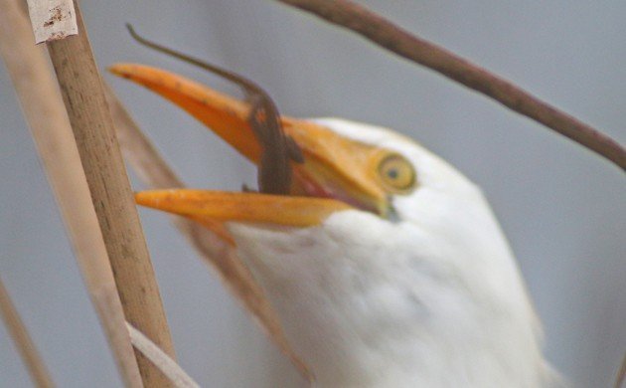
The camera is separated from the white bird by 27.2cm.
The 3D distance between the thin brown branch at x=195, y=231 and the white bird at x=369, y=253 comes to 4.7cm.
